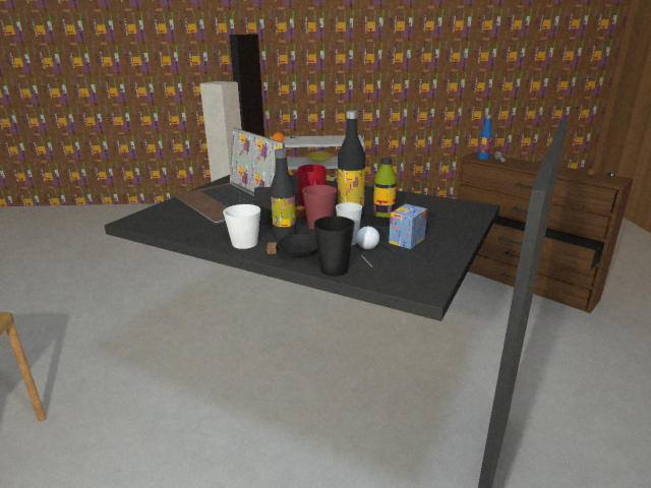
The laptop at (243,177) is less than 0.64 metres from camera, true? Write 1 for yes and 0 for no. 0
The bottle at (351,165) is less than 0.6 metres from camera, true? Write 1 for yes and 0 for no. 0
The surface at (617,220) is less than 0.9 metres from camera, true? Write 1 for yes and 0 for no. 0
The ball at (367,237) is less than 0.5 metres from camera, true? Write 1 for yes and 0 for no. 0
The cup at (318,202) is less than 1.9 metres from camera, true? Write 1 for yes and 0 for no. 1
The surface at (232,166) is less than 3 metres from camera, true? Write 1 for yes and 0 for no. 1
